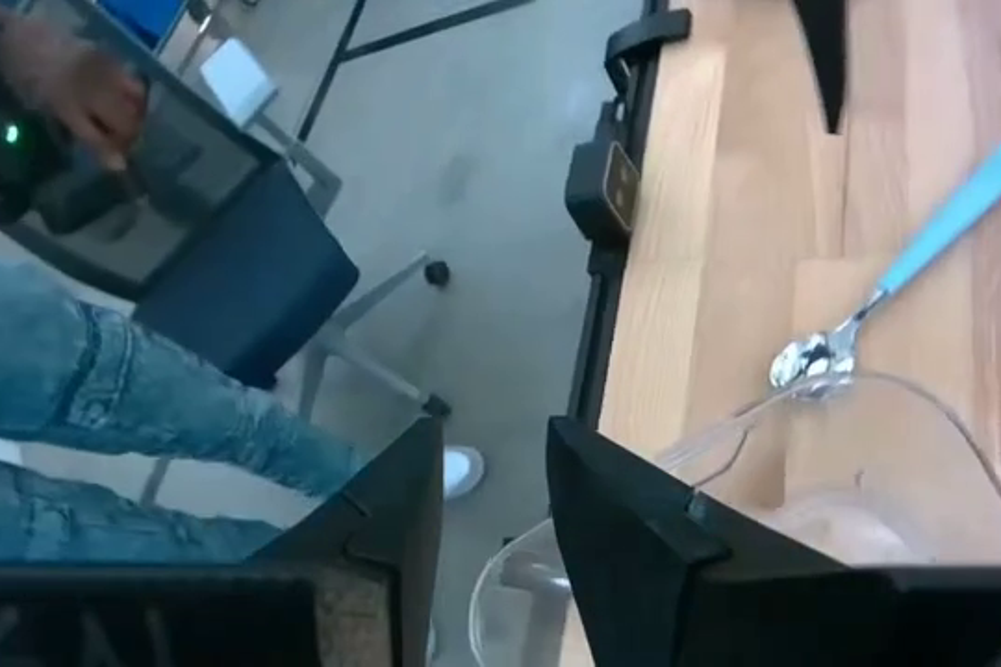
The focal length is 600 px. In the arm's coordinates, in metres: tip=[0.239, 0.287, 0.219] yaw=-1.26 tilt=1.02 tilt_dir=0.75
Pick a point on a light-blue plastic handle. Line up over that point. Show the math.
Light-blue plastic handle: pixel (994, 178)
Where the gripper would land: (743, 583)
Gap right in the image ≈ 0.149 m
Gap up in the image ≈ 0.165 m
Image right, in the arm's axes = (cos(yaw), sin(yaw)) = (cos(-1.26), sin(-1.26)) = (0.306, -0.952)
Image up, in the arm's axes = (-sin(yaw), cos(yaw)) = (0.952, 0.306)
Move = gap right × image right + gap up × image up = 0.149 × (0.306, -0.952) + 0.165 × (0.952, 0.306) = (0.203, -0.091) m
Goal = tip + move = (0.239, 0.287) + (0.203, -0.091) = (0.442, 0.196) m
Length of the move = √(0.203² + (-0.091)²) = 0.222 m
Lined up before the move (within 0.02 m)? 0.222 ≥ 0.02, so no
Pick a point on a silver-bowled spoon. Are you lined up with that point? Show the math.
Silver-bowled spoon: pixel (816, 354)
Where the gripper would land: (743, 583)
Gap right in the image ≈ 0.056 m
Gap up in the image ≈ 0.096 m
Image right, in the arm's axes = (cos(yaw), sin(yaw)) = (cos(-1.26), sin(-1.26)) = (0.306, -0.952)
Image up, in the arm's axes = (-sin(yaw), cos(yaw)) = (0.952, 0.306)
Move = gap right × image right + gap up × image up = 0.056 × (0.306, -0.952) + 0.096 × (0.952, 0.306) = (0.109, -0.024) m
Goal = tip + move = (0.239, 0.287) + (0.109, -0.024) = (0.348, 0.263) m
Length of the move = √(0.109² + (-0.024)²) = 0.112 m
Lined up (within 0.02 m)? 0.112 ≥ 0.02, so no
